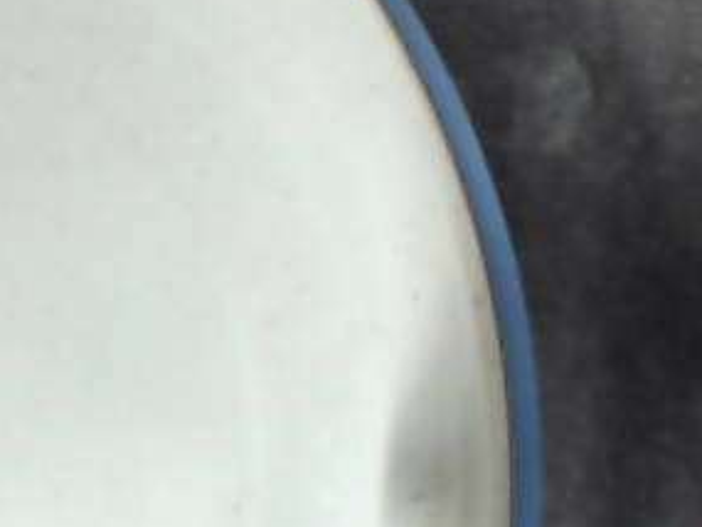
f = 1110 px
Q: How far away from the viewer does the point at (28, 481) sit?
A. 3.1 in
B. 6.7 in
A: B
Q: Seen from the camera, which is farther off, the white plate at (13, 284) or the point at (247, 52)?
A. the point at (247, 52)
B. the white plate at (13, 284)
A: B
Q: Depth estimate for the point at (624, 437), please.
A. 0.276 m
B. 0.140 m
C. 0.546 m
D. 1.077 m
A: B
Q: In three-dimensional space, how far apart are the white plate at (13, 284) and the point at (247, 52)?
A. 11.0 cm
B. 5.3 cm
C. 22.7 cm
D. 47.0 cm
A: B
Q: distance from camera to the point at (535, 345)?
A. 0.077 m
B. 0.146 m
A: B
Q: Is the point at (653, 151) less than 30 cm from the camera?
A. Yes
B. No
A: A
